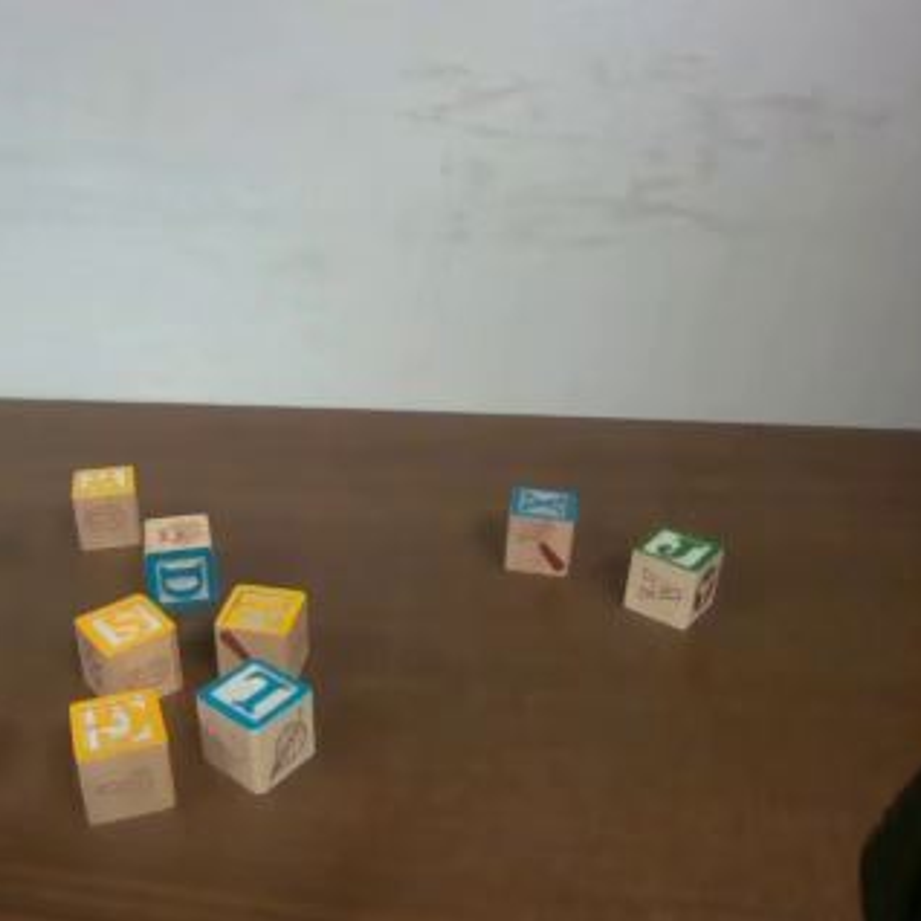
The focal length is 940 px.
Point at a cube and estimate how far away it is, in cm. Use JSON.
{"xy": [120, 728], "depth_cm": 31.7}
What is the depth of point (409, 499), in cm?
52.0
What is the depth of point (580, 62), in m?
0.52
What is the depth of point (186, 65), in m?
0.54
